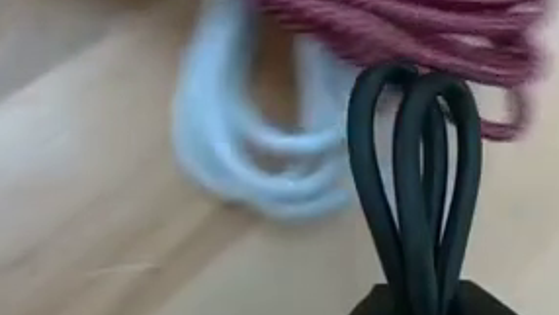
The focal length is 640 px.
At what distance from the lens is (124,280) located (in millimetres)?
112

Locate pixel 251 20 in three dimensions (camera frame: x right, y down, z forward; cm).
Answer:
(-0.5, -2.5, 12.0)

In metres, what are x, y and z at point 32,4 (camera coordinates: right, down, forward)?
(-0.042, -0.026, 0.118)

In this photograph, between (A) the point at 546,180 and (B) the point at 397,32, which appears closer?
(B) the point at 397,32

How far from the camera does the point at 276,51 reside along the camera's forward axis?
12.2 cm

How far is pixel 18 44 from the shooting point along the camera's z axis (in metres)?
0.116

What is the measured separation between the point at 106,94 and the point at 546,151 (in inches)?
3.68

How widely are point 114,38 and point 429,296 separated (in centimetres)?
7.2

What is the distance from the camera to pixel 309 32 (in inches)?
4.14

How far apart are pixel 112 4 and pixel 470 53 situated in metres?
0.065

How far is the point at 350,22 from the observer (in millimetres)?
101

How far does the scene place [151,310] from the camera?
0.112 meters

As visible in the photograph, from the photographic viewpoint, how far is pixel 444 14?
100 mm

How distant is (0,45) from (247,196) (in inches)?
1.91

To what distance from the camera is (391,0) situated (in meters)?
0.101

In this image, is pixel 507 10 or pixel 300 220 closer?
pixel 507 10
